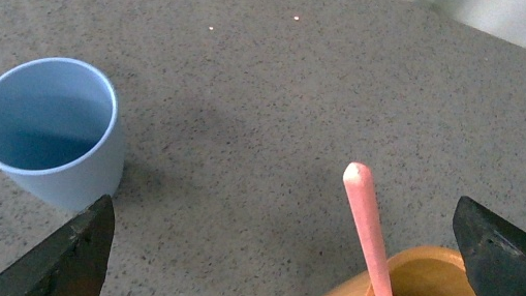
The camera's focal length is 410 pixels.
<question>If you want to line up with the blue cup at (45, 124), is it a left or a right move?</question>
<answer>left</answer>
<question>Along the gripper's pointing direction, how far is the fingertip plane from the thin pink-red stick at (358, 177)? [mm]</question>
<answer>25</answer>
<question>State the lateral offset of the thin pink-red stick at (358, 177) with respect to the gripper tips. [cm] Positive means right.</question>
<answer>+2.8</answer>
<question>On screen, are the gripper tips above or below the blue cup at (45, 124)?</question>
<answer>below</answer>
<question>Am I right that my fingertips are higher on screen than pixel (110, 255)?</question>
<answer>yes</answer>
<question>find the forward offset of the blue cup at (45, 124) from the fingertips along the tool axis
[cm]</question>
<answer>16.4</answer>
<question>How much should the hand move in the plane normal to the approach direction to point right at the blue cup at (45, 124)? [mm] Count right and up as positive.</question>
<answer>[-143, -77]</answer>
